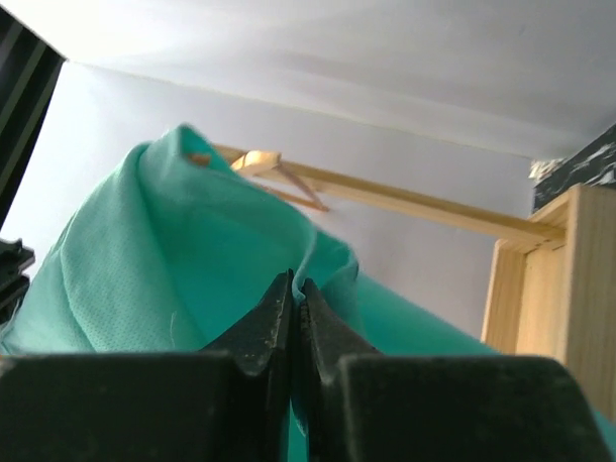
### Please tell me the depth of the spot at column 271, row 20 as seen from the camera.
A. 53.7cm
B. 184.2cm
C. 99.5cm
A

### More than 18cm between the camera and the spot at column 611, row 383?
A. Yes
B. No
A

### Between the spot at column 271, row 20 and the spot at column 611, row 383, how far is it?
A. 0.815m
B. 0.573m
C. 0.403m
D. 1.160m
B

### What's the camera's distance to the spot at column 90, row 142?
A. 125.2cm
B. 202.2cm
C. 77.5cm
C

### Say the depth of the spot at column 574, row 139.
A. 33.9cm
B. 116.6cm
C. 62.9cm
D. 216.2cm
C

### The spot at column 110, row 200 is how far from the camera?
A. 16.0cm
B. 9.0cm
A

